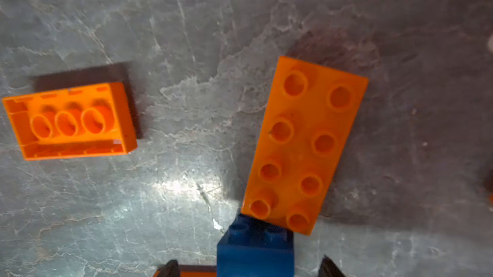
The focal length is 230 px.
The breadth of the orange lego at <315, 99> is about 3.0 cm.
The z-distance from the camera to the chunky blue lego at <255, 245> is 9.1 cm.
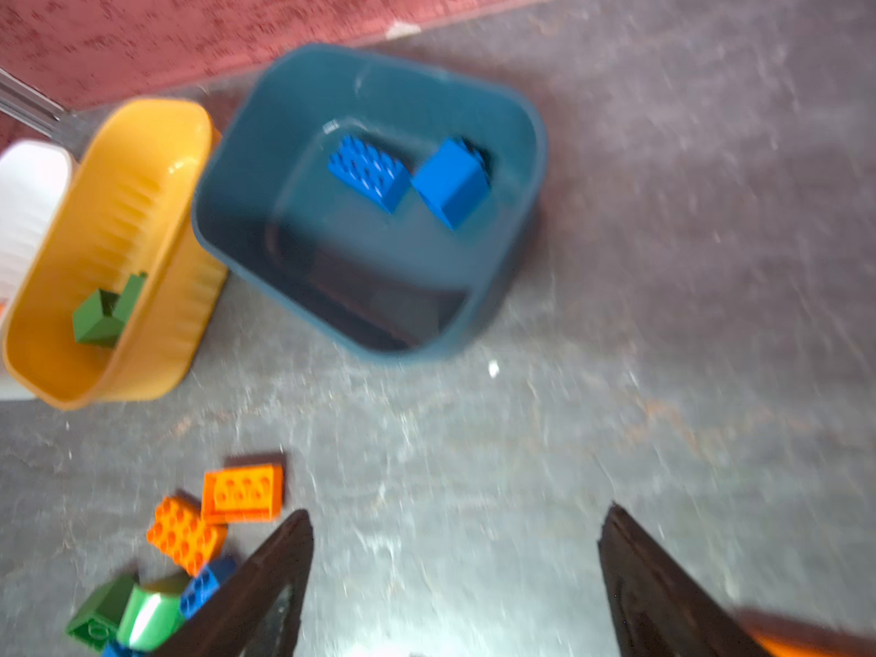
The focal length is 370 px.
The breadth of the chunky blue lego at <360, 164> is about 3.3 cm.
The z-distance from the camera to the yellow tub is 37.4 cm.
